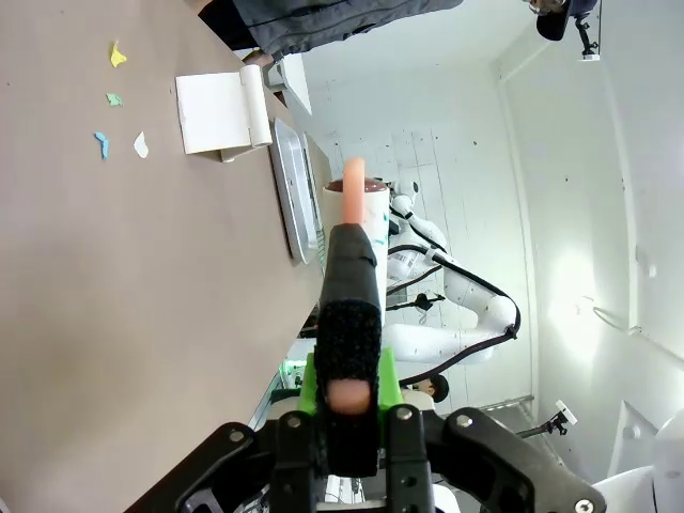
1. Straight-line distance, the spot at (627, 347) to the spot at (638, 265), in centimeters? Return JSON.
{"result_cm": 63.2}
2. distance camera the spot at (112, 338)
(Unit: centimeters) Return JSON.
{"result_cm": 25.5}
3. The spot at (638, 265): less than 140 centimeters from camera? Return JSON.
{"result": false}
